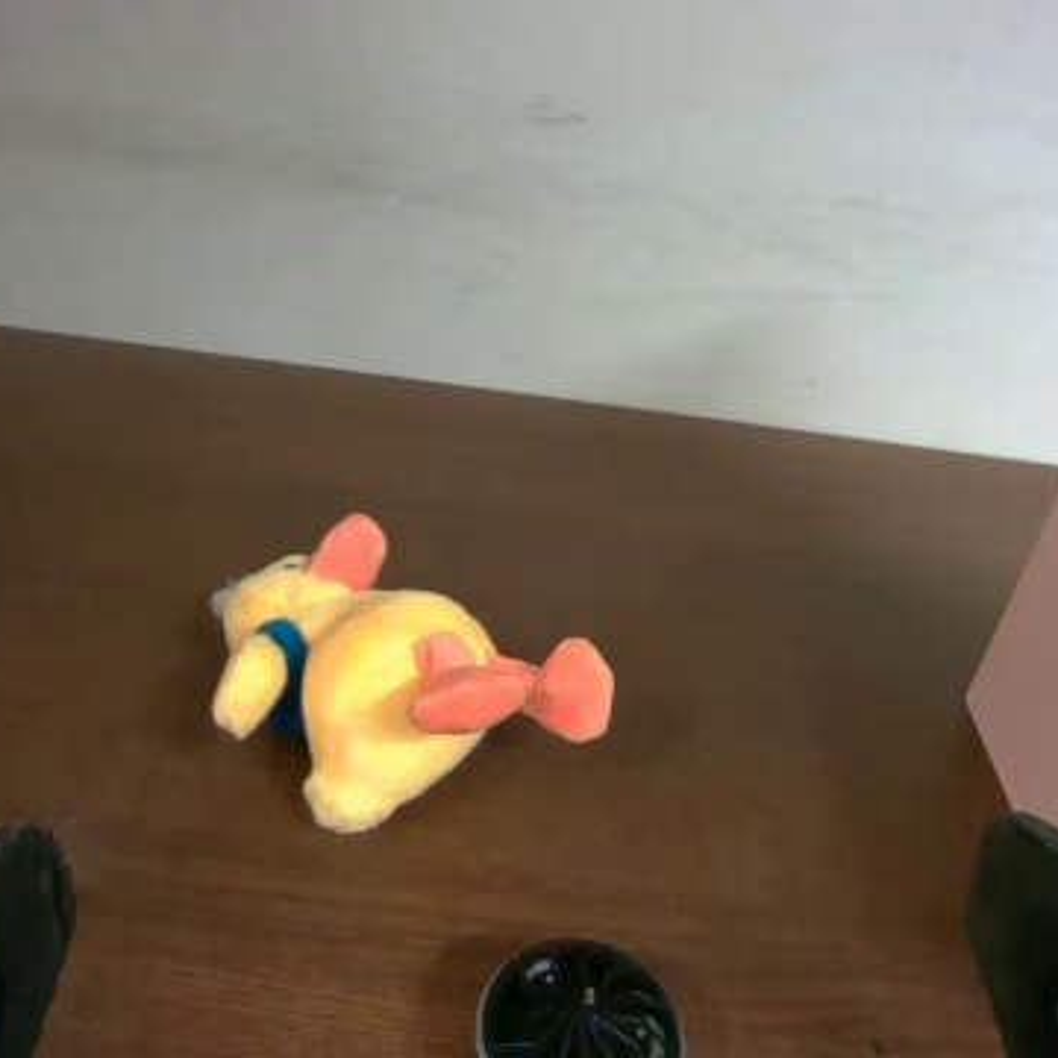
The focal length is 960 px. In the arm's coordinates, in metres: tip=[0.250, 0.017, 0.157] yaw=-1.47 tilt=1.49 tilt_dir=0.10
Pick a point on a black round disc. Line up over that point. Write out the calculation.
Black round disc: at (571, 1003)
Going straight down, the gripper lands: below the picture
Gap right in the picture ≈ 0.030 m
Gap up in the picture ≈ 0.081 m
Picture right, in the arm's axes = (cos(yaw), sin(yaw)) = (cos(-1.47), sin(-1.47)) = (0.101, -0.995)
Picture up, in the arm's axes = (-sin(yaw), cos(yaw)) = (0.995, 0.101)
Move = gap right × picture right + gap up × picture up = 0.030 × (0.101, -0.995) + 0.081 × (0.995, 0.101) = (0.084, -0.022) m
New position = tip + move = (0.250, 0.017) + (0.084, -0.022) = (0.334, -0.005) m
Length of the move = √(0.084² + (-0.022)²) = 0.087 m
Lined up already (within 0.02 m)? 0.087 ≥ 0.02, so no
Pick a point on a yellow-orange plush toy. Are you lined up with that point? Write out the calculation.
Yellow-orange plush toy: at (368, 671)
Going straight down, the gripper lands: below the picture
Gap right in the picture ≈ -0.033 m
Gap up in the picture ≈ 0.168 m
Picture right, in the arm's axes = (cos(yaw), sin(yaw)) = (cos(-1.47), sin(-1.47)) = (0.101, -0.995)
Picture up, in the arm's axes = (-sin(yaw), cos(yaw)) = (0.995, 0.101)
Move = gap right × picture right + gap up × picture up = -0.033 × (0.101, -0.995) + 0.168 × (0.995, 0.101) = (0.164, 0.050) m
New position = tip + move = (0.250, 0.017) + (0.164, 0.050) = (0.414, 0.067) m
Length of the move = √(0.164² + 0.050²) = 0.171 m
Lined up (within 0.02 m)? 0.171 ≥ 0.02, so no
